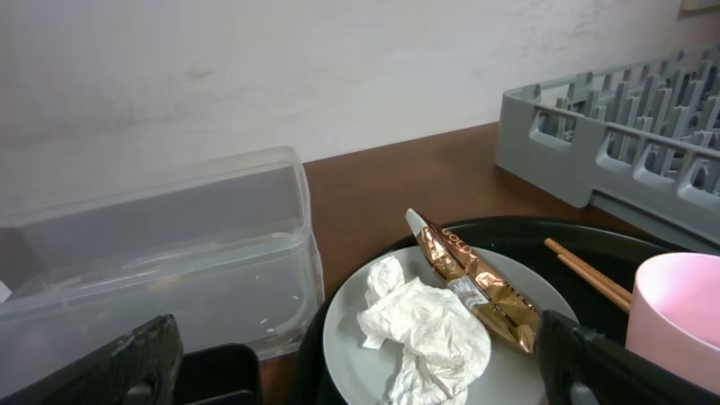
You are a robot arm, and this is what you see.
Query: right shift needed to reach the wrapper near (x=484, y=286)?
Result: Yes.
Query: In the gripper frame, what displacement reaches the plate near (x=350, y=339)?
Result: Left: 0.8 cm, down: 15.2 cm and forward: 14.2 cm.
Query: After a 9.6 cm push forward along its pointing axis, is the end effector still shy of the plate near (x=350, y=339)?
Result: Yes.
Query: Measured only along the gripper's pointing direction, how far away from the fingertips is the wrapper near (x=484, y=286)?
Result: 16.6 cm.
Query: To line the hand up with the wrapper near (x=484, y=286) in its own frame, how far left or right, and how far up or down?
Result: Right: 10.1 cm and down: 11.8 cm.
